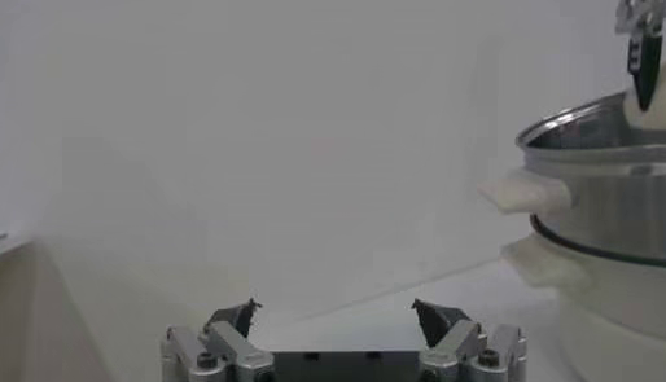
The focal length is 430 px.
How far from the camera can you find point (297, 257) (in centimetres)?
63.9

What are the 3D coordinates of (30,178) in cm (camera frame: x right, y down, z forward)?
(-42.3, -1.8, 57.4)

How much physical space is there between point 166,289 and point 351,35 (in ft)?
1.489

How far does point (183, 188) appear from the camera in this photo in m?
0.602

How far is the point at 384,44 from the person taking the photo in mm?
601

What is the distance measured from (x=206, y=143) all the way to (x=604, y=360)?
0.506m

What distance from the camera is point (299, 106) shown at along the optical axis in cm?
60.2

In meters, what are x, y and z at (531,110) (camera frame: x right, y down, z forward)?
(0.287, -0.115, 0.641)

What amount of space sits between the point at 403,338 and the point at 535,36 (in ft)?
1.486

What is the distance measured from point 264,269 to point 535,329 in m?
0.368

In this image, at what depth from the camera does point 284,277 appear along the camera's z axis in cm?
64.3

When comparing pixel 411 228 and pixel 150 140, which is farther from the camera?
pixel 411 228

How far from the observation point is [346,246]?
64.5 cm

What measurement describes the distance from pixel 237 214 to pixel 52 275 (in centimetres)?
29.1

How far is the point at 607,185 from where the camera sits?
270 millimetres

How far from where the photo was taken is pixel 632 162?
0.253 metres

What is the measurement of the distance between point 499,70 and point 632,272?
0.420m

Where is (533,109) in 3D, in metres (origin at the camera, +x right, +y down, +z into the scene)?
(0.289, -0.117, 0.641)

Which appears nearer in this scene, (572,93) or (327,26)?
(327,26)

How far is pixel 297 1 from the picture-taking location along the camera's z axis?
57.8 cm

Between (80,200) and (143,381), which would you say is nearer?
(80,200)
